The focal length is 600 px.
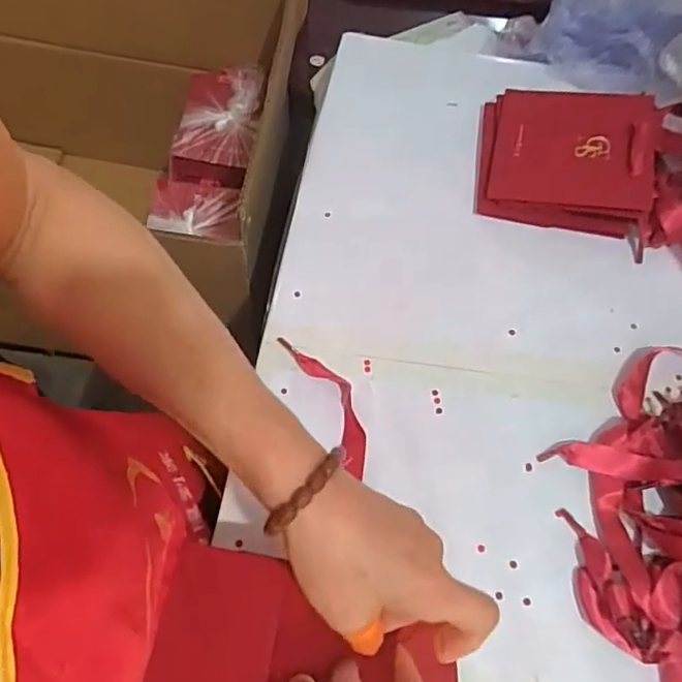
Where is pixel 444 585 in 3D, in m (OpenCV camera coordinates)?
(0.049, 0.114, 0.280)

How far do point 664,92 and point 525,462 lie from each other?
1.325ft

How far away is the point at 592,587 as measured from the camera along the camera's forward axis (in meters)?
0.42

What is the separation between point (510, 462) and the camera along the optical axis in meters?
0.46

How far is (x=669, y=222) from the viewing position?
0.53 meters

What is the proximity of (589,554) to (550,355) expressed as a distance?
158 mm

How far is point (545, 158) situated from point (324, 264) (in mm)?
235

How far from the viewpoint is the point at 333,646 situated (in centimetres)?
32.8

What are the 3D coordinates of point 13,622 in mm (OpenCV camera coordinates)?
(-89, 77, 163)

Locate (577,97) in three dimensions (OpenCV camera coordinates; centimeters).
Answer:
(23.4, -24.1, 59.2)

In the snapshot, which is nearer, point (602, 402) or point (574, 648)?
point (574, 648)

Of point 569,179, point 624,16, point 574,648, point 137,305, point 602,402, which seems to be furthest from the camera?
point 624,16

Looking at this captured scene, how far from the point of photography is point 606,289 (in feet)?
1.74

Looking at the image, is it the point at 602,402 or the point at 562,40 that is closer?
the point at 602,402

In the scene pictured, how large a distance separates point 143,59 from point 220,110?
0.17 m

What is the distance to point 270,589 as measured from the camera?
347 millimetres

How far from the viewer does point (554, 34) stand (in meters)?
0.65

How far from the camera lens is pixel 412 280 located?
1.739 feet

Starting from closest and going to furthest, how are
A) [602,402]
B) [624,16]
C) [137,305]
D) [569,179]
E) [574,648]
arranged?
[137,305], [574,648], [602,402], [569,179], [624,16]

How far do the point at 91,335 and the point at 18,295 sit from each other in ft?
0.12

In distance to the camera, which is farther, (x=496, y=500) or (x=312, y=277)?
(x=312, y=277)

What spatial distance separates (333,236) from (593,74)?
0.35m

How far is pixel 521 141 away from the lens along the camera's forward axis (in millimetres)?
578
